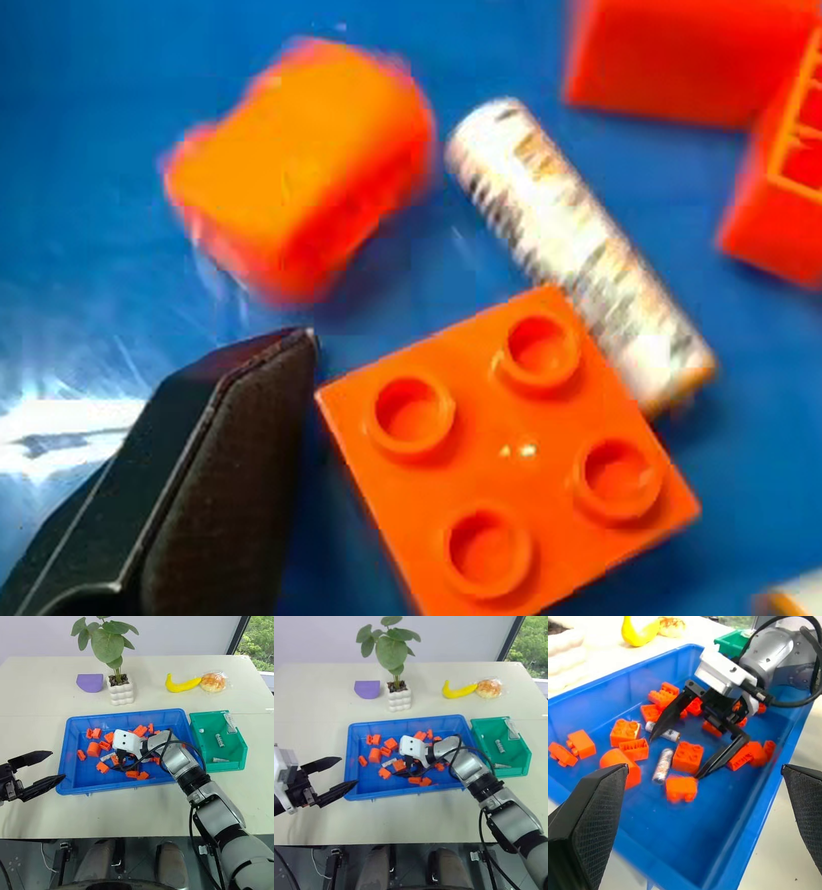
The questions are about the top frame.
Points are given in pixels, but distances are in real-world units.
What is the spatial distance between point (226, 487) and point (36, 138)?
0.073 meters

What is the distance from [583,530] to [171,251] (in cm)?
6.7

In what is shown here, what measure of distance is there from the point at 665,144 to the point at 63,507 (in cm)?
10.0

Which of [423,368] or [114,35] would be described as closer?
[423,368]

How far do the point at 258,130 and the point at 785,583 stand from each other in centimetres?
8.5

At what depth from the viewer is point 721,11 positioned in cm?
10.8

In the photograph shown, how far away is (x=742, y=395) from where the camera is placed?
4.25 inches

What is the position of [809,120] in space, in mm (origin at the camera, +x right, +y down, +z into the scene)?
(58, -27, 112)

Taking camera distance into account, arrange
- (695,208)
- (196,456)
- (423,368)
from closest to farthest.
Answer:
(196,456), (423,368), (695,208)

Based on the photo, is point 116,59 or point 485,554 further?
point 116,59

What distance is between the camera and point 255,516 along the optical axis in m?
0.077

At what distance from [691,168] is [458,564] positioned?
2.97 inches

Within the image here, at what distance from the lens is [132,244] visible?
114 millimetres

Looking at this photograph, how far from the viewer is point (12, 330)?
0.352 ft

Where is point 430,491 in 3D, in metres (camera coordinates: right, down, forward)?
(0.002, 0.019, 0.085)

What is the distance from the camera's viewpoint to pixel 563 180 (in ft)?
0.355

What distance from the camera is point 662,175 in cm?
12.4

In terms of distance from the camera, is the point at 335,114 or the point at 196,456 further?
the point at 335,114

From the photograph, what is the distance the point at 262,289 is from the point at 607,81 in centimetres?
6.2

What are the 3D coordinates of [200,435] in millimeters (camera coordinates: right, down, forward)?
(-18, 11, 72)

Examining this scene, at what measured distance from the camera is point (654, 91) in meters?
0.123

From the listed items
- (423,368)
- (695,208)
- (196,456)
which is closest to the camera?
(196,456)

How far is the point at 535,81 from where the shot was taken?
0.131m
